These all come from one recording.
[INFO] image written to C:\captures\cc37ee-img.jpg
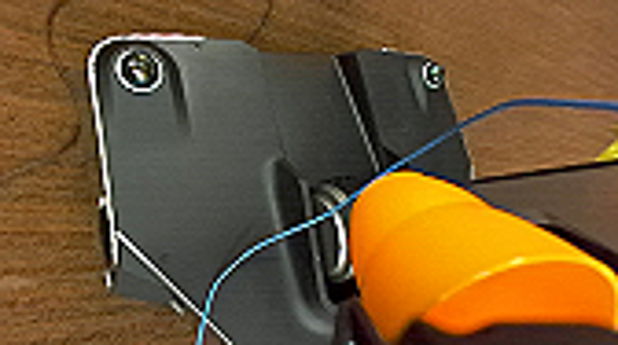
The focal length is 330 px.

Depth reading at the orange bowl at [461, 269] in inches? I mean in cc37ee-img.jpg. 4.6 inches
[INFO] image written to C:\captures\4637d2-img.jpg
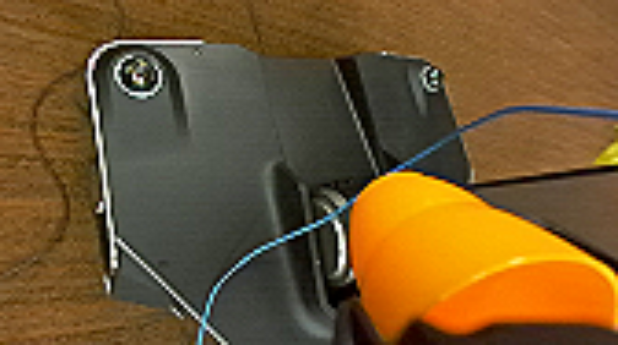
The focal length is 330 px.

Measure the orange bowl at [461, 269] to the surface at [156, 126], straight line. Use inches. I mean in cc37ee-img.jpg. 15.5 inches
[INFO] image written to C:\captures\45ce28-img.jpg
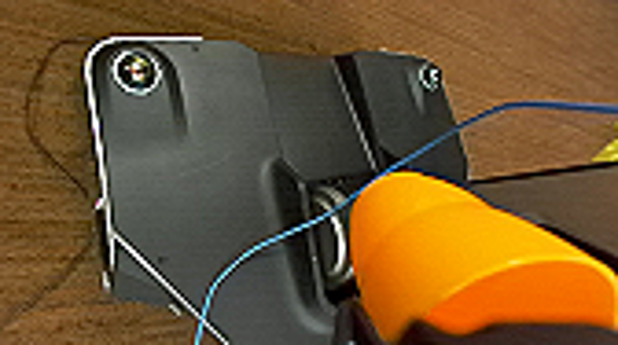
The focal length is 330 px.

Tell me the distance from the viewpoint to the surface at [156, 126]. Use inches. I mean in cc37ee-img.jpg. 16.3 inches
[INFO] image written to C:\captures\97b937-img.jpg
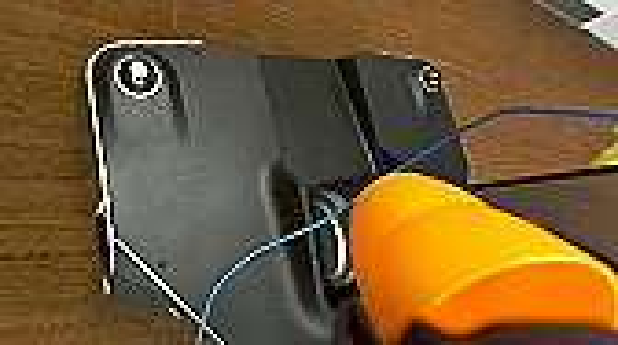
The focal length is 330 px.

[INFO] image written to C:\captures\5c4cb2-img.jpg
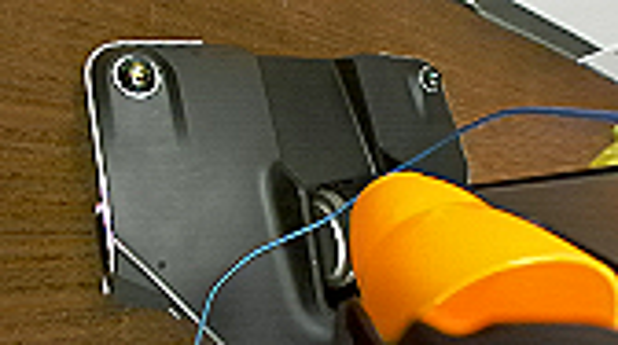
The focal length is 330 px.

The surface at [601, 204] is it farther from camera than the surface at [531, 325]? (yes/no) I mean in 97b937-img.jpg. yes
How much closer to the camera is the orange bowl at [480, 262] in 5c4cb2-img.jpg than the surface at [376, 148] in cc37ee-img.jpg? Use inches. 18.2 inches
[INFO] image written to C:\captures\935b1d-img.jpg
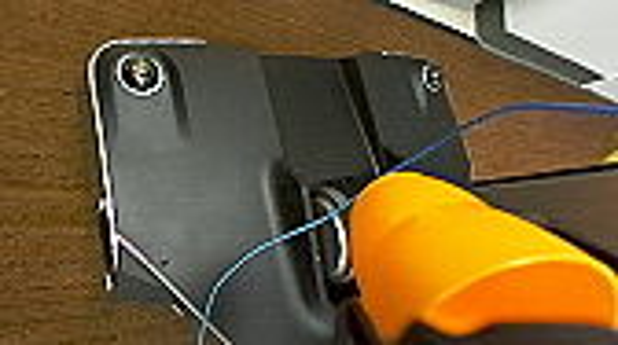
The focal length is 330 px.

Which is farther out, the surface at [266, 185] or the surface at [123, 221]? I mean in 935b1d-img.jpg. the surface at [266, 185]
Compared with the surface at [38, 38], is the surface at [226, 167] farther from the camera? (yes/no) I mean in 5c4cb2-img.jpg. no
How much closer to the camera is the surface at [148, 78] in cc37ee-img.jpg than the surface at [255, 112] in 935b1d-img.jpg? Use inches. 2.6 inches
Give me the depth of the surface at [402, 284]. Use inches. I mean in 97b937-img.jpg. 5.3 inches
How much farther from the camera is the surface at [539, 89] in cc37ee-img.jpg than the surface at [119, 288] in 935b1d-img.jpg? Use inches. 25.3 inches
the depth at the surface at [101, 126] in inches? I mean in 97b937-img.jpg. 15.2 inches
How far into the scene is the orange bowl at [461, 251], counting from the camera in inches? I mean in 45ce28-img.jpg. 4.4 inches
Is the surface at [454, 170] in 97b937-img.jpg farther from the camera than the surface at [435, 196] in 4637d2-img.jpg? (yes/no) yes
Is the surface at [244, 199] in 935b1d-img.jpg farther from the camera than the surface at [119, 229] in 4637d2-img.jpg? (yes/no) yes
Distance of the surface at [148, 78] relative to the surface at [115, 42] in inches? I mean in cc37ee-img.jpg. 2.3 inches
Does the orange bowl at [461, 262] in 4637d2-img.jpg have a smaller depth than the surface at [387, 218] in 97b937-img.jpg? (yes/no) yes
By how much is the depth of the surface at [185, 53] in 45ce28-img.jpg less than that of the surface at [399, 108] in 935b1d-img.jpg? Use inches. 6.7 inches
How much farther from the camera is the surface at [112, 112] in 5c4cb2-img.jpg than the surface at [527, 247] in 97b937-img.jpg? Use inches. 10.8 inches
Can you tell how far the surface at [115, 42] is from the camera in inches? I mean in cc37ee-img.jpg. 16.1 inches
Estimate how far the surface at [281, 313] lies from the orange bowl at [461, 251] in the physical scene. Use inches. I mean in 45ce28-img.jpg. 13.8 inches
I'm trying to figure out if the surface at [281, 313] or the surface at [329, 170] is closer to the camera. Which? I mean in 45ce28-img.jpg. the surface at [281, 313]
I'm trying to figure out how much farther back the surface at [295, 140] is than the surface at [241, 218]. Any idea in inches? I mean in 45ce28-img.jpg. 4.4 inches
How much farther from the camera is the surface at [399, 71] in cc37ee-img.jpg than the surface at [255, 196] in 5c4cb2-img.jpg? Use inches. 7.8 inches
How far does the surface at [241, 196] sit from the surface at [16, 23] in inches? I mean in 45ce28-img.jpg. 16.4 inches
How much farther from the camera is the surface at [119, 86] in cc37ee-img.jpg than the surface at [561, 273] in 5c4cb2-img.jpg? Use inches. 10.4 inches
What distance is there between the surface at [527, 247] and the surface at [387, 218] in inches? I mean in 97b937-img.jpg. 2.3 inches
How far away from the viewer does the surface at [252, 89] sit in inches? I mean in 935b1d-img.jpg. 19.2 inches
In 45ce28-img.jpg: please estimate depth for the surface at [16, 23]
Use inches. 19.0 inches
